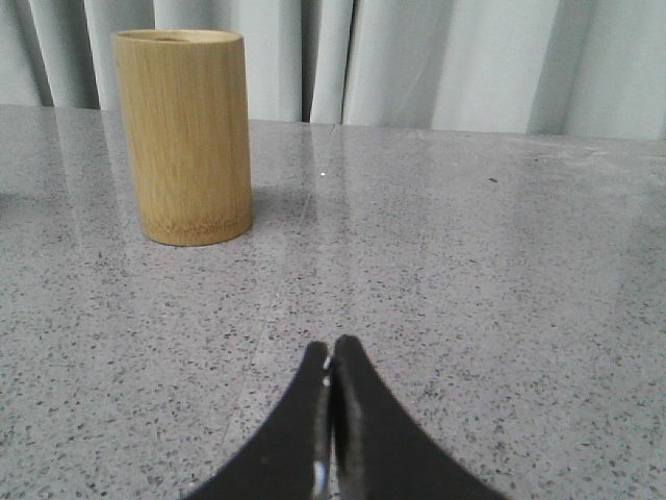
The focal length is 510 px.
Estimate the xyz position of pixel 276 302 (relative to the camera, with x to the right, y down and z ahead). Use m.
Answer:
(-0.030, 0.036, 0.288)

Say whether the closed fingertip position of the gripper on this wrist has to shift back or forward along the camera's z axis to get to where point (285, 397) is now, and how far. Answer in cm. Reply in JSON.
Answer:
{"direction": "back", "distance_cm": 2.9}

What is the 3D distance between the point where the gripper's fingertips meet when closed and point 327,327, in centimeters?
15.3

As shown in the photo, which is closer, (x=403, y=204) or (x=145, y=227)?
(x=145, y=227)

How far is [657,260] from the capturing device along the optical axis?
35.2cm

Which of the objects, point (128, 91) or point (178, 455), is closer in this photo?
point (178, 455)

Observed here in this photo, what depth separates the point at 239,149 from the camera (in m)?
0.342

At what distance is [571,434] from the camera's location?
0.688 feet

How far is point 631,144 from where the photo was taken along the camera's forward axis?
2.054ft

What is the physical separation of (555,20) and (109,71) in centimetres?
55.3

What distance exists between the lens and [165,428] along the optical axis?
205 mm

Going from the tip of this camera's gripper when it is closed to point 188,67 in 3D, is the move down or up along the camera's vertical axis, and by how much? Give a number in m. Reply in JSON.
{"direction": "up", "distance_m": 0.129}

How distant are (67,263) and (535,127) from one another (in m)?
0.564

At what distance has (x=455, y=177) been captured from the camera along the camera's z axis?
49.6 cm

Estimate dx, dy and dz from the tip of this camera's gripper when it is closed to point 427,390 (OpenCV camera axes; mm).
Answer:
(41, 36, 113)

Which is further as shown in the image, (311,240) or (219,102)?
(311,240)

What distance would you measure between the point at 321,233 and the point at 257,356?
0.142 metres

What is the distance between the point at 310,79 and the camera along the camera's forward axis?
0.665 metres

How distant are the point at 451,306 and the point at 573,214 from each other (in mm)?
193

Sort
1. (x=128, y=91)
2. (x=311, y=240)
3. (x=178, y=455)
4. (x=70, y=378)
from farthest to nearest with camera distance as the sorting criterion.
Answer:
(x=311, y=240)
(x=128, y=91)
(x=70, y=378)
(x=178, y=455)

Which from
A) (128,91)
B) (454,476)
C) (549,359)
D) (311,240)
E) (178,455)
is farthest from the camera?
(311,240)

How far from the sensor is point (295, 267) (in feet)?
1.069

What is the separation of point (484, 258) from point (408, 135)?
1.028 ft

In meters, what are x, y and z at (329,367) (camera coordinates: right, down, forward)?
(0.000, 0.025, 0.098)

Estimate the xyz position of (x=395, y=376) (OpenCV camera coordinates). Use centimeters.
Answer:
(3.1, 6.4, 23.7)

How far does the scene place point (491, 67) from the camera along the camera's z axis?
0.641m

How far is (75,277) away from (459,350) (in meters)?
0.222
